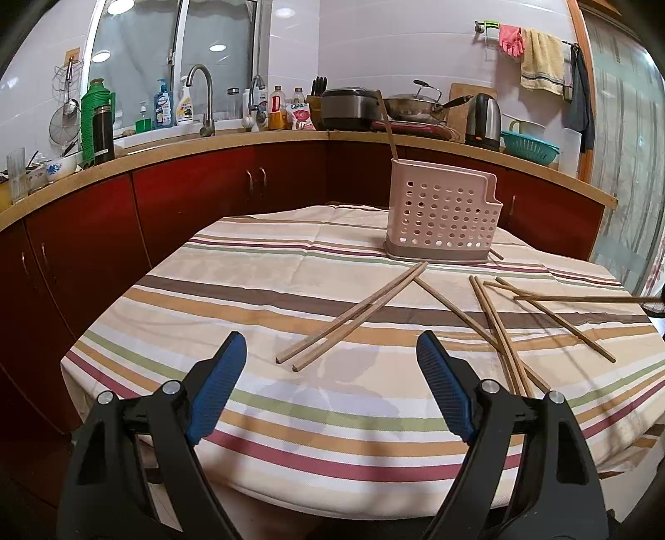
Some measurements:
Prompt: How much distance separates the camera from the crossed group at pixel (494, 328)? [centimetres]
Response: 24.1 centimetres

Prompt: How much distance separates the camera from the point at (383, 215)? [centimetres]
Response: 59.3 centimetres

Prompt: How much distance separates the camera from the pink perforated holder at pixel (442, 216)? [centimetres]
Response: 34.2 centimetres

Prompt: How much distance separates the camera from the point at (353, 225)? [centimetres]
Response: 48.8 centimetres

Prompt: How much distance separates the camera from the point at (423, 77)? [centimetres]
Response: 106.0 centimetres

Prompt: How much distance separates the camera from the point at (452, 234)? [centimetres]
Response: 35.5 centimetres

